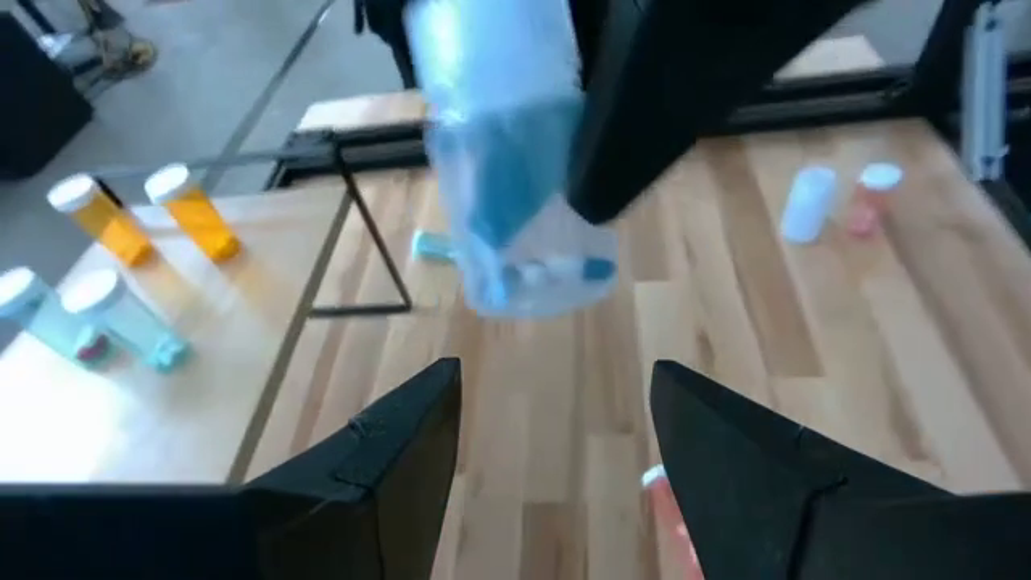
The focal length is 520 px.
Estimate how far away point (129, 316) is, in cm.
26.7
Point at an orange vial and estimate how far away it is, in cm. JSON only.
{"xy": [76, 195], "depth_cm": 31.8}
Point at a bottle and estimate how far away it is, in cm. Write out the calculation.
Position in the image: (173, 190)
Opposite edges: (160, 171), (223, 260)
Apparent size = √((223 − 160)² + (260 − 171)²) = 109 px
Real size ≈ 6.5 cm
Distance = focal length × real size ÷ apparent size = 520 × 6.5 ÷ 109 = 31.0 cm
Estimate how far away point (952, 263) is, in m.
0.420
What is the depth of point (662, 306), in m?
0.442
